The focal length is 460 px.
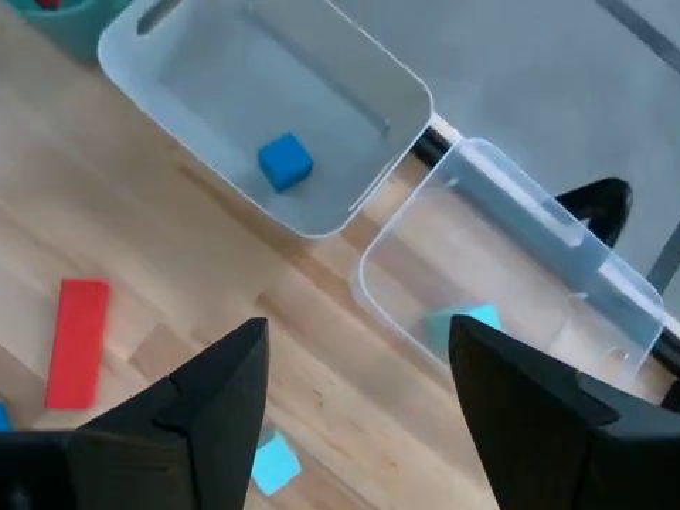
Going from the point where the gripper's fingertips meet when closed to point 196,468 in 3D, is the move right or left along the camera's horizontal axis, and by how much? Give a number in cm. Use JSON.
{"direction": "left", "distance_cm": 2.6}

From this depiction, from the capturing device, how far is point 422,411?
0.372 meters

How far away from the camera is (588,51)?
4.998 feet

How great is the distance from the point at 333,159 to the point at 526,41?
4.552 feet

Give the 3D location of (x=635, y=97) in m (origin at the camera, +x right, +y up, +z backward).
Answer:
(0.964, 0.517, -1.529)

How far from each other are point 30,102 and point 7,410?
23.2cm

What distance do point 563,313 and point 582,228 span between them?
0.283 ft

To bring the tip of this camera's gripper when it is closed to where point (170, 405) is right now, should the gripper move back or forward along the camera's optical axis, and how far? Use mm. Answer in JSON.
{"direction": "back", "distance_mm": 46}

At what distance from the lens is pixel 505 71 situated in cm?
145.4

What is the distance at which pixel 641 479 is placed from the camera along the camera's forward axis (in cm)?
5.1

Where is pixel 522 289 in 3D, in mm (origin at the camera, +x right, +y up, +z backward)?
(158, -30, -404)

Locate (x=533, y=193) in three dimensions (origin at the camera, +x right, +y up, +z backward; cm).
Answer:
(15.4, 4.9, -37.3)

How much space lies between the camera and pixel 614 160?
1475mm

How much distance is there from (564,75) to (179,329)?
5.101 feet

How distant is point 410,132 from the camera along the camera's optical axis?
0.358 m

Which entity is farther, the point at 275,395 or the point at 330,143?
the point at 330,143

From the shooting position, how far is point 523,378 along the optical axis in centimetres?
7.4

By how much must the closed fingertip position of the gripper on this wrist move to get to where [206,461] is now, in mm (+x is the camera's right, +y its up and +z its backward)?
(-26, -11, 44)

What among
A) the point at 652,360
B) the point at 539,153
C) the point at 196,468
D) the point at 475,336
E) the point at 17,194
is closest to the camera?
the point at 196,468

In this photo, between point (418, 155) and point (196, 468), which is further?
point (418, 155)

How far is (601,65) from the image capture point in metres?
1.524

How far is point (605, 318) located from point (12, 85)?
531 mm

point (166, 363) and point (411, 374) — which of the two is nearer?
point (166, 363)

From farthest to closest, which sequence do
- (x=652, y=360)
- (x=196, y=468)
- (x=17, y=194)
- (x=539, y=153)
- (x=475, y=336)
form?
(x=539, y=153), (x=652, y=360), (x=17, y=194), (x=475, y=336), (x=196, y=468)

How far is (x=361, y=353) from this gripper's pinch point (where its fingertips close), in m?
0.268

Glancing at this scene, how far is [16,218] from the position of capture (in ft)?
1.091
